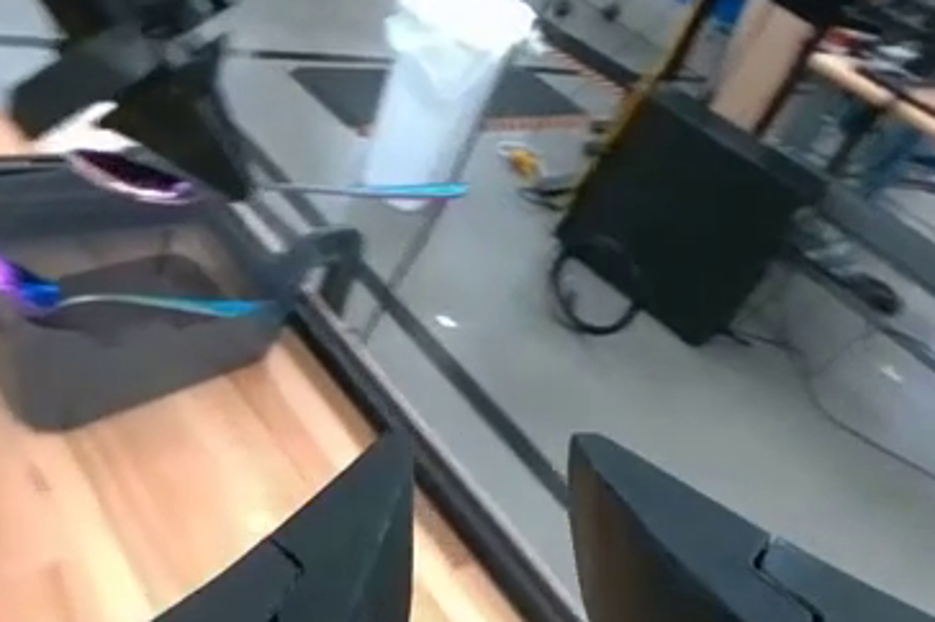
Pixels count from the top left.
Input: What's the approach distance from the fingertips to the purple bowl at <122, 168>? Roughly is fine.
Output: 326 millimeters.
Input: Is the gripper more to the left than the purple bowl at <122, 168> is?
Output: No.
